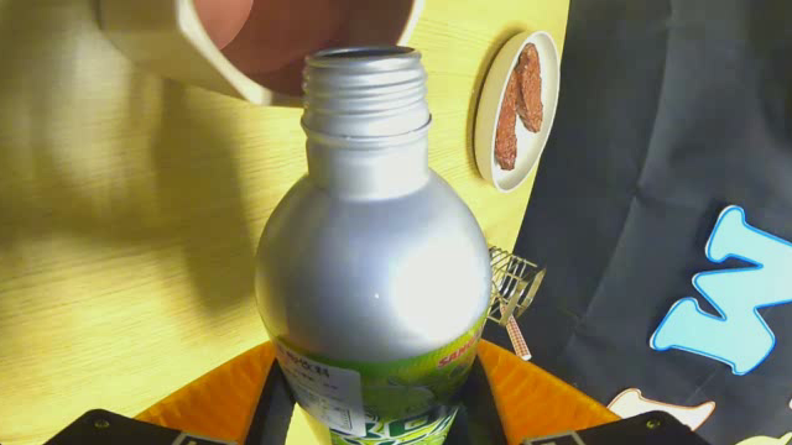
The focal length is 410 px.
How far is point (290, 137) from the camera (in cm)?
23.3
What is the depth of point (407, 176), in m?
0.085
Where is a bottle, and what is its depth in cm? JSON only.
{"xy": [371, 283], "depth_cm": 8.0}
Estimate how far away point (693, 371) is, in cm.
48.0
